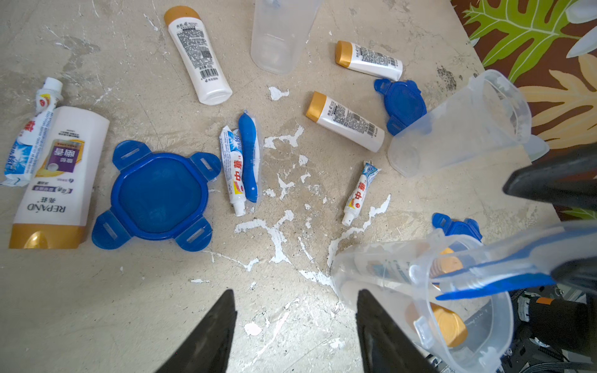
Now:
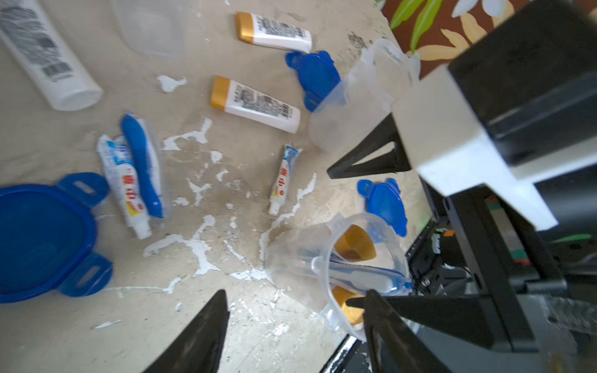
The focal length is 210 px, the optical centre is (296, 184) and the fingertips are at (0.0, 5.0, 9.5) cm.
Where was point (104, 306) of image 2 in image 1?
[200, 265]
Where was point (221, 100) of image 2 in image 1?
[316, 112]
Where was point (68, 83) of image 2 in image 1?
[213, 83]
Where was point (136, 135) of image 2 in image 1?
[248, 130]
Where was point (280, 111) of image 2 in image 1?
[366, 129]
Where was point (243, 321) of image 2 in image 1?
[304, 320]
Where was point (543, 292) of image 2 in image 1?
out of view
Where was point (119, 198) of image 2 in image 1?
[228, 177]
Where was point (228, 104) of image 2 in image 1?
[321, 117]
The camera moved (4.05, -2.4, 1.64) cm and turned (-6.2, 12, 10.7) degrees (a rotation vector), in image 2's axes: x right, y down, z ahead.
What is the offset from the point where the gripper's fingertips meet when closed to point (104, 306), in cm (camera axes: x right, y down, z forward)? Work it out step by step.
Same point in image 1: (200, 265)
Lens distortion: small
Without the rotation = (200, 265) rotated by (6.2, -12, -10.7) degrees = (163, 269)
Disparity in x = 163 - 104 = 59 px
Pixels from centre = 163 - 296 = -133 px
Depth = (focal length * move right - pixels from centre * move ahead) / disparity = (210 * 4.05 - (-133) * 1.64) / 59 = (850.5 - (-218.12)) / 59 = 1068.62 / 59 = 18.1 cm
Right of the camera ~ -16.7 cm
Down from the camera ~ 9.9 cm
Offset = (right, down, depth) - fingertips = (-16.7, 9.9, 18.1) - (0.0, 5.0, 9.5) = (-16.7, 4.9, 8.6) cm
Would closing now pinch that exact spot? no
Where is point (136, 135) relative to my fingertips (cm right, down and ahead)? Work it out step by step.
Same point in image 1: (248, 130)
Lens distortion: small
Without the rotation = (248, 130) rotated by (6.2, -12, -10.7) degrees = (183, 115)
Disparity in x = 183 - 136 = 47 px
Pixels from centre = 183 - 296 = -113 px
Depth = (focal length * move right - pixels from centre * move ahead) / disparity = (210 * 4.05 - (-113) * 1.64) / 47 = (850.5 - (-185.32)) / 47 = 1035.82 / 47 = 22.0 cm
Right of the camera ~ -16.8 cm
Down from the camera ~ -4.8 cm
Offset = (right, down, depth) - fingertips = (-16.8, -4.8, 22.0) - (0.0, 5.0, 9.5) = (-16.8, -9.8, 12.5) cm
Would closing now pinch that exact spot? no
